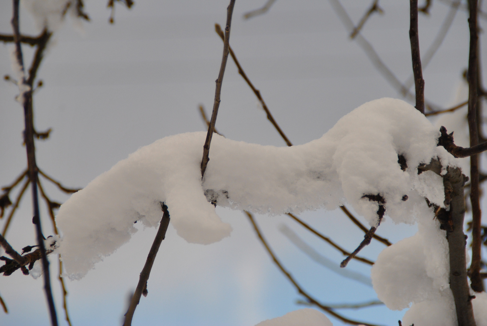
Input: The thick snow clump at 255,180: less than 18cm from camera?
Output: No
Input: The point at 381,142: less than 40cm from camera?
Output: Yes
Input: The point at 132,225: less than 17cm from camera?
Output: No
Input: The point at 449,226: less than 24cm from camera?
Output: No
